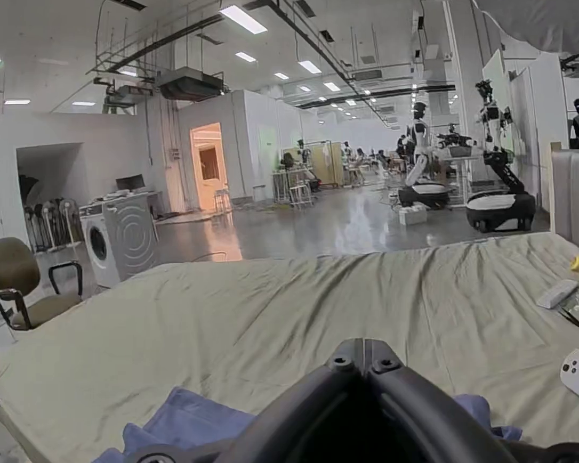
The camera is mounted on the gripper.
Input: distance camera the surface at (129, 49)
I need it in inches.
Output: approx. 263.2 inches
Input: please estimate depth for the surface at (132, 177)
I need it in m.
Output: approx. 7.272 metres
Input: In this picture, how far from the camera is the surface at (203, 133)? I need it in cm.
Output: approx. 783.6 centimetres
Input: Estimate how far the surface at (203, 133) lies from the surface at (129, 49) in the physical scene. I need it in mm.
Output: approx. 3304 millimetres
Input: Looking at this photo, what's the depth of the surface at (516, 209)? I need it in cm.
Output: approx. 223.2 centimetres
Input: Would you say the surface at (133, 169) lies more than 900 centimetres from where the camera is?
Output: no
